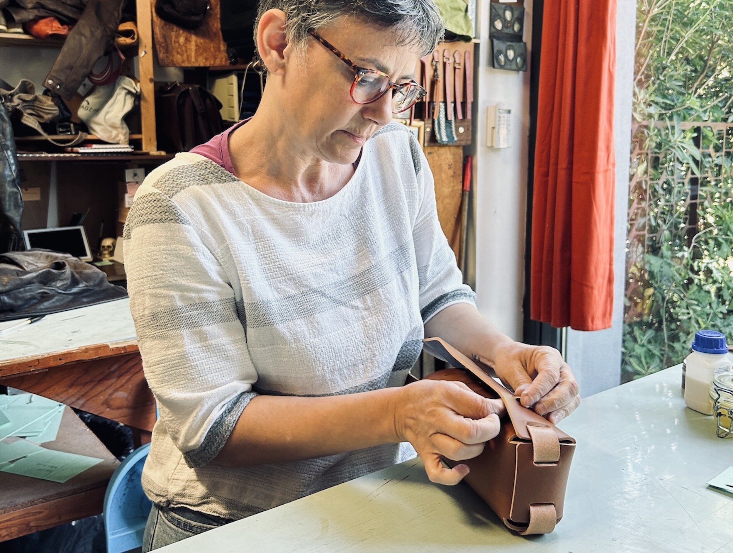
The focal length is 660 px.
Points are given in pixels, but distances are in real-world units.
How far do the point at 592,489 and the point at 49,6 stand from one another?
3.42 m

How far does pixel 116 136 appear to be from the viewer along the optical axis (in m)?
3.48

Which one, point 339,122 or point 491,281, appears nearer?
point 339,122

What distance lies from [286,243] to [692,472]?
0.75 metres

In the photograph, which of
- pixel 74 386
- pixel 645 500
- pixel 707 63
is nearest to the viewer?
pixel 645 500

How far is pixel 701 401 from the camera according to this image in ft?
4.06

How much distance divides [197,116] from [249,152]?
246cm

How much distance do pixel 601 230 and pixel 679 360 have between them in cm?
70

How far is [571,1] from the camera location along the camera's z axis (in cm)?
251

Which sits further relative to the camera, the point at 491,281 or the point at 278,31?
the point at 491,281

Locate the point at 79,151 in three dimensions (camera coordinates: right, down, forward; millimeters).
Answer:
(-1474, -640, 3381)

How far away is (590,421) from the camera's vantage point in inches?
47.6

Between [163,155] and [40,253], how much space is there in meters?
1.11

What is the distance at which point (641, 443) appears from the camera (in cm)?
112

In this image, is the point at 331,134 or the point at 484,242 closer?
the point at 331,134

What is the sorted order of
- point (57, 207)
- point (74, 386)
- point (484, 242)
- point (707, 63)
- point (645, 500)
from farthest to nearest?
point (57, 207), point (484, 242), point (707, 63), point (74, 386), point (645, 500)

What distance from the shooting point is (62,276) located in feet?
7.86

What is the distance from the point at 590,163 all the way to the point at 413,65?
1.63 m

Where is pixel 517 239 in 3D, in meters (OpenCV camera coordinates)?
(0.76, -0.19, 3.33)

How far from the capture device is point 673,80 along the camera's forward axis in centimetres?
273

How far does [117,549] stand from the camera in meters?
1.48

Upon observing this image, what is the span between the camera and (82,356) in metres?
1.79

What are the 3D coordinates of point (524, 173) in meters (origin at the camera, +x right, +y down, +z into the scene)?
(0.79, -0.51, 3.28)
